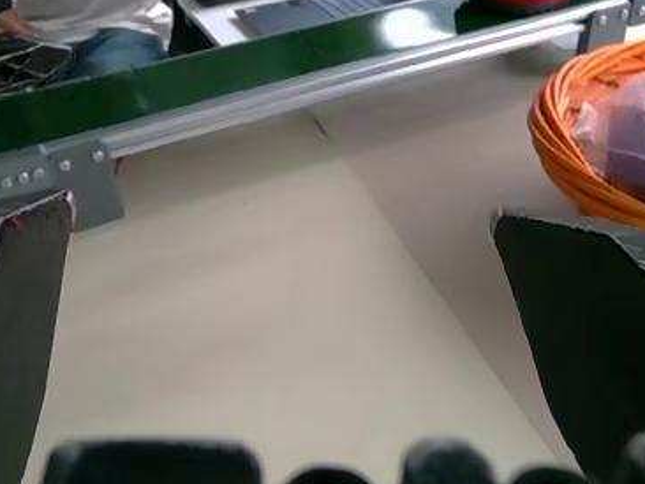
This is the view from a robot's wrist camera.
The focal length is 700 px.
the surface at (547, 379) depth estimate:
0.097 meters
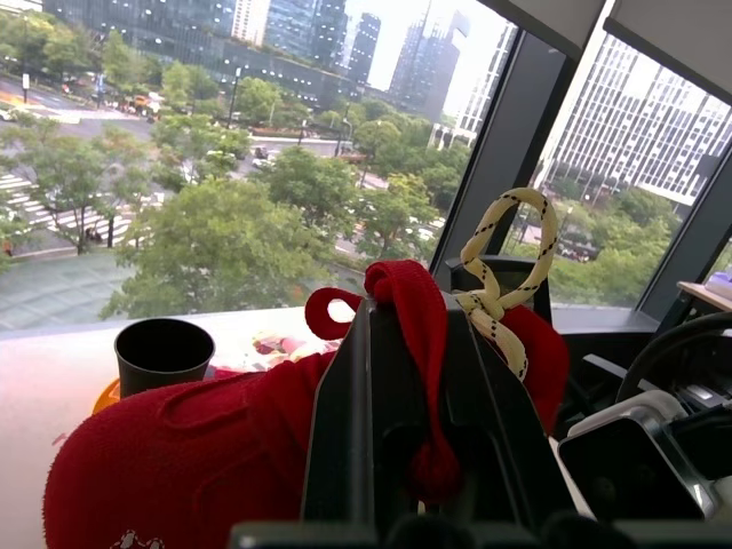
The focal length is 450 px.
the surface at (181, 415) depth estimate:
0.098 meters
